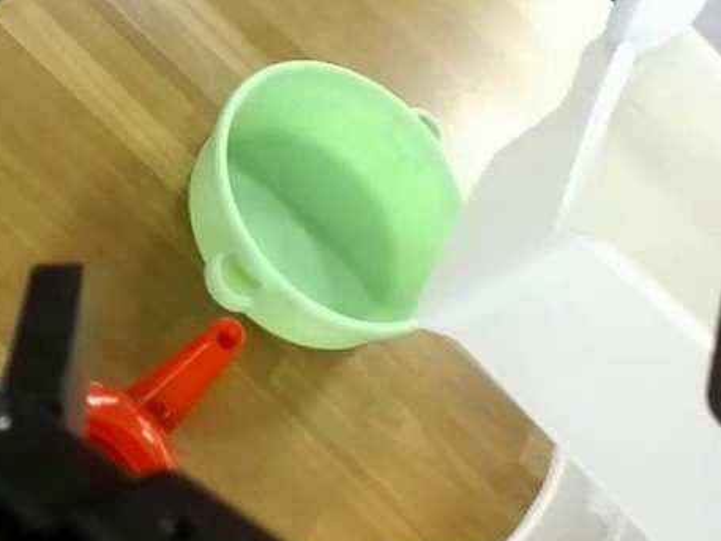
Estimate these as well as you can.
What distance separates the green bowl located at 341,210 from the camera, in meters? 0.675m
Please estimate how far pixel 483,402 lies from the green bowl located at 341,210. In meters, please. 0.134m
Which has the lower depth value, pixel 529,74 or pixel 112,197? pixel 112,197
camera to pixel 371,188 distance pls
In meters, please. 0.679m
Under 2m from the camera, pixel 212,65? (yes/no) yes
Which object, pixel 314,508 or pixel 581,281, has more distance to the camera? pixel 314,508
I'd like the distance from the camera to pixel 483,402. In meters, please. 0.678m
